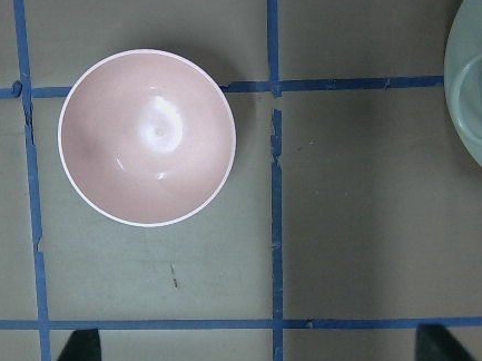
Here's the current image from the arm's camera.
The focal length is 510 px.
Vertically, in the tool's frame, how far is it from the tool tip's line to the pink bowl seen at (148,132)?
up by 0.045 m
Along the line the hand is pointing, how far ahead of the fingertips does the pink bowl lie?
~0.333 m
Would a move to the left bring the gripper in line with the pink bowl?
yes
